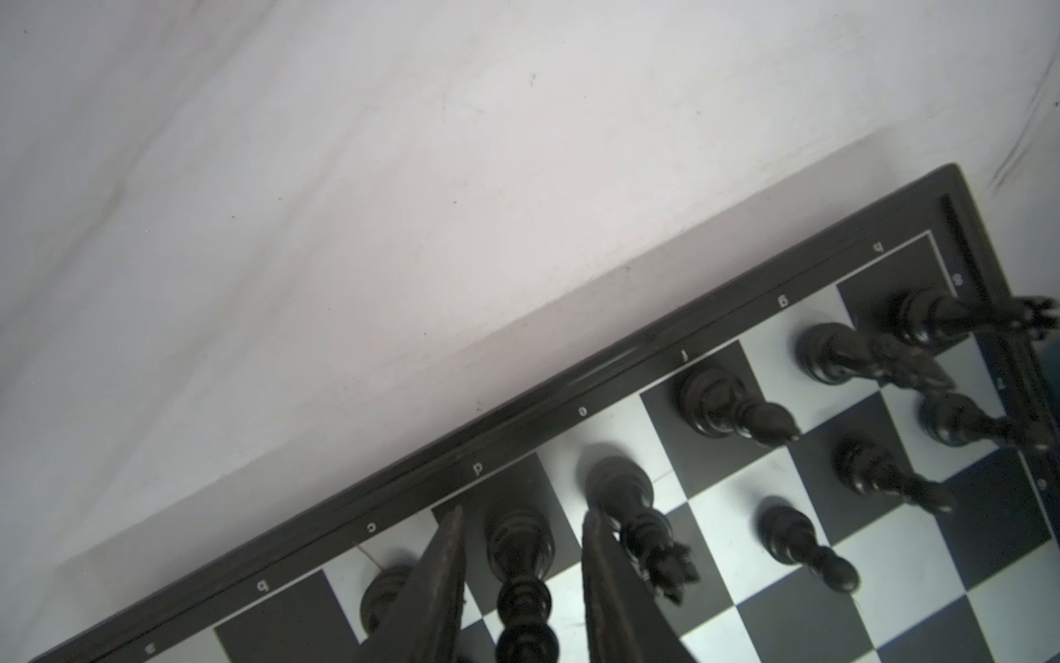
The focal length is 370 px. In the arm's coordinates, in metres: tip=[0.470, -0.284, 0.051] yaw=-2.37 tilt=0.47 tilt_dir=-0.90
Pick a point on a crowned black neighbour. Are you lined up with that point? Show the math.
Crowned black neighbour: at (623, 488)
Where the gripper would land: (518, 505)
Offset right in the image ~ 0.029 m
Offset up in the image ~ 0.008 m
Image right, in the arm's axes = (cos(yaw), sin(yaw)) = (cos(-2.37), sin(-2.37)) = (-0.717, -0.697)
Image up, in the arm's axes = (-sin(yaw), cos(yaw)) = (0.697, -0.717)
Move = offset right * image right + offset up * image up = 0.029 * (-0.717, -0.697) + 0.008 * (0.697, -0.717) = (-0.015, -0.026) m
Target = tip + move = (0.470, -0.284) + (-0.015, -0.026) = (0.455, -0.310) m
Length of the move = sqrt((-0.015)**2 + (-0.026)**2) = 0.030 m
Lined up (within 0.02 m)? 0.030 >= 0.02, so no
